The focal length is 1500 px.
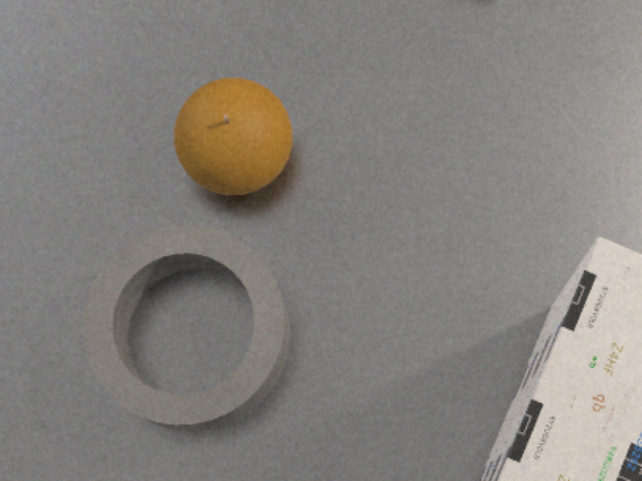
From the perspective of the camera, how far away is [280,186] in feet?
2.854

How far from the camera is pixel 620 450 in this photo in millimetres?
634

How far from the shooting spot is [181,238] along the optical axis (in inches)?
32.18

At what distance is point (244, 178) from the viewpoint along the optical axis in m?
0.825

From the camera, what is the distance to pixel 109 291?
0.813 m

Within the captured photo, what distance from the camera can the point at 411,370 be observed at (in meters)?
0.845
